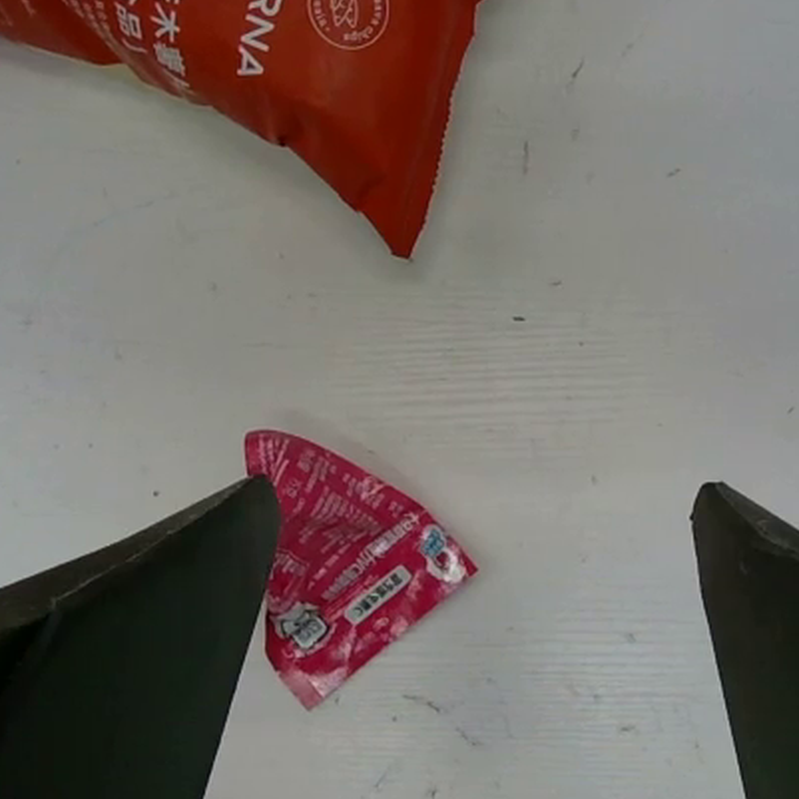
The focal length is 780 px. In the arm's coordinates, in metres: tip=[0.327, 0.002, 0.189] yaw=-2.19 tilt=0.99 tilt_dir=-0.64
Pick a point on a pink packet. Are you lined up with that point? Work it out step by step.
Pink packet: pixel (367, 562)
Spot straight below the gripper: (489, 499)
Offset right in the picture ≈ -0.048 m
Offset up in the picture ≈ -0.026 m
Picture right, in the arm's axes = (cos(yaw), sin(yaw)) = (cos(-2.19), sin(-2.19)) = (-0.580, -0.814)
Picture up, in the arm's axes = (-sin(yaw), cos(yaw)) = (0.814, -0.580)
Move = offset right * picture right + offset up * picture up = -0.048 * (-0.580, -0.814) + (-0.026) * (0.814, -0.580) = (0.007, 0.054) m
Target = tip + move = (0.327, 0.002) + (0.007, 0.054) = (0.334, 0.056) m
Length of the move = sqrt(0.007^2 + 0.054^2) = 0.054 m
Lined up (within 0.02 m)? 0.054 >= 0.02, so no
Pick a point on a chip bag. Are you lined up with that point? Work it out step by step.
Chip bag: pixel (323, 34)
Spot straight below the gripper: (489, 499)
Offset right in the picture ≈ -0.054 m
Offset up in the picture ≈ 0.148 m
Picture right, in the arm's axes = (cos(yaw), sin(yaw)) = (cos(-2.19), sin(-2.19)) = (-0.580, -0.814)
Picture up, in the arm's axes = (-sin(yaw), cos(yaw)) = (0.814, -0.580)
Move = offset right * picture right + offset up * picture up = -0.054 * (-0.580, -0.814) + 0.148 * (0.814, -0.580) = (0.152, -0.042) m
Target = tip + move = (0.327, 0.002) + (0.152, -0.042) = (0.479, -0.040) m
Length of the move = sqrt(0.152^2 + (-0.042)^2) = 0.158 m
Lined up (within 0.02 m)? 0.158 >= 0.02, so no
